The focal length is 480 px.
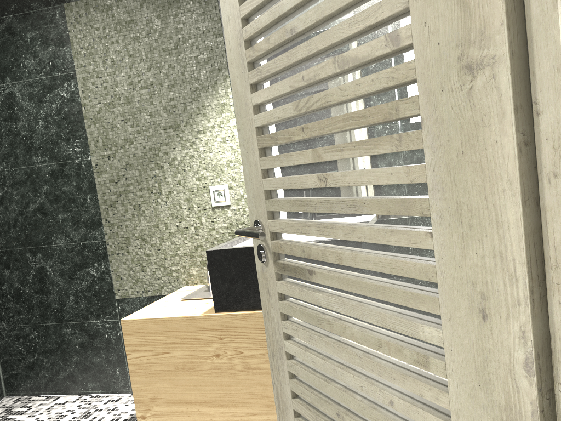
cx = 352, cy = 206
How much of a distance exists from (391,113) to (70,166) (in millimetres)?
2955

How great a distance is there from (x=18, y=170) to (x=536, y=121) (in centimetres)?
360

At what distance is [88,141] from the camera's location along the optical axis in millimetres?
3135

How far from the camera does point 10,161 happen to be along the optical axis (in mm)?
3268

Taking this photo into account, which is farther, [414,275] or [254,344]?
[254,344]

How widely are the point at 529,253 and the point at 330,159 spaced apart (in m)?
0.56

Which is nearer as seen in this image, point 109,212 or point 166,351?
point 166,351

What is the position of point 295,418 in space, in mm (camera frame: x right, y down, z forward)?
(-189, 693, 1569)

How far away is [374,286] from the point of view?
3.62ft

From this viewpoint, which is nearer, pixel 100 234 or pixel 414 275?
pixel 414 275

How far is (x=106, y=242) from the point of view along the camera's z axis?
3199 mm

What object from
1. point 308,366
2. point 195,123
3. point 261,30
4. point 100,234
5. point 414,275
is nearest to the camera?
point 414,275

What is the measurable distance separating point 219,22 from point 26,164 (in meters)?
1.68

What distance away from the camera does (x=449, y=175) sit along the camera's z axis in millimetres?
867

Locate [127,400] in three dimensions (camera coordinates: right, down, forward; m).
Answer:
(-1.51, 1.30, 3.21)

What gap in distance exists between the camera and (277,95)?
1.34 m

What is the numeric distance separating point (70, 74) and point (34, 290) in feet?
4.96

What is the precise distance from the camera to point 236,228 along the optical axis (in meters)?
3.01

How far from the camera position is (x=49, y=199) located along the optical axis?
10.7 ft

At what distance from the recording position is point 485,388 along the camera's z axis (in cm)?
87

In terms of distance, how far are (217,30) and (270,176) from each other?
1.79 meters

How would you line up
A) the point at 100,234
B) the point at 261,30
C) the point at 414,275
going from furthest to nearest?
the point at 100,234 → the point at 261,30 → the point at 414,275

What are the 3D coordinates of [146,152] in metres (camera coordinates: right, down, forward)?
(-1.32, -0.35, 3.07)
